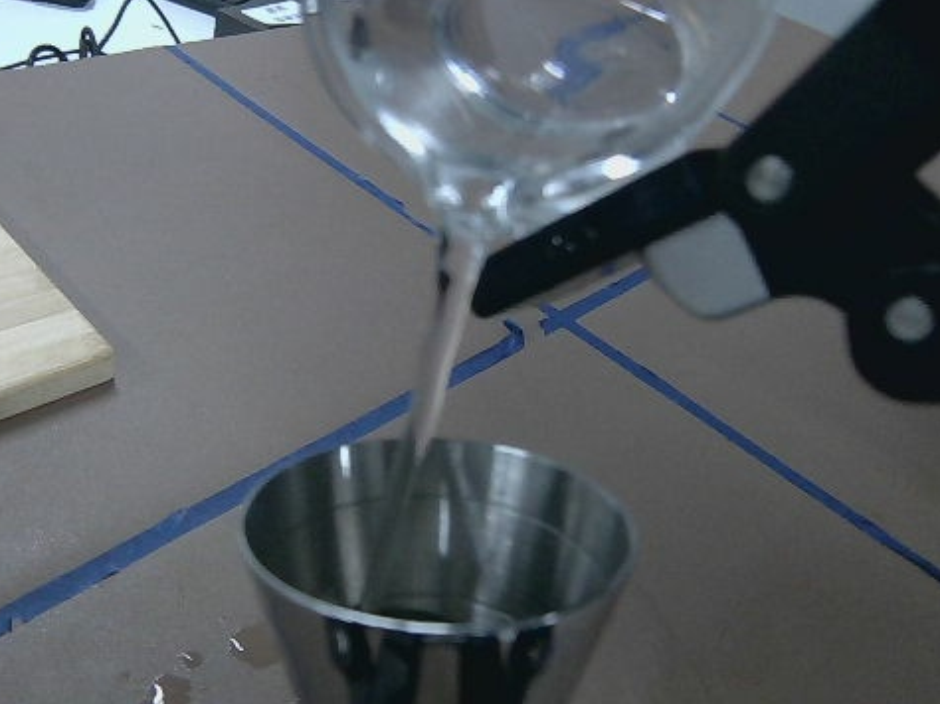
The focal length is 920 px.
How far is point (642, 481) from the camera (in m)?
0.432
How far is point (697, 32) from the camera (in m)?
0.108
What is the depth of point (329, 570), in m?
0.162
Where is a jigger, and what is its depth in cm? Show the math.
Position in the image: (434, 697)
Edge pixels: (270, 619), (604, 619)
Size in the image = 604 - 270 = 334 px
True size: about 4.9 cm
Depth = focal length * true size / size in the image = 920 * 4.9 / 334 = 13.5 cm
